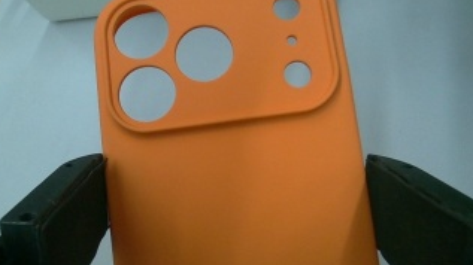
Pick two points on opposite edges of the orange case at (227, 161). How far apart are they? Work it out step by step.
Physical size ~ 6.7 cm
Edge pixels: (107, 174), (360, 147)
Size in pixels = sqrt((360 - 107)**2 + (174 - 147)**2) = 254 px
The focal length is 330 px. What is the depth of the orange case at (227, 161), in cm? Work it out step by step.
Distance = focal length * physical size / size in pixels = 330 * 6.7 / 254 = 8.7 cm
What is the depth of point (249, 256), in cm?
8.4
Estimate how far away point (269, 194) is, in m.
0.085
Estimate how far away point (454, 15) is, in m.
0.200
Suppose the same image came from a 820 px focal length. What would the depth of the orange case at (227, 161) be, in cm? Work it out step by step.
Distance = focal length * physical size / size in pixels = 820 * 6.7 / 254 = 21.6 cm
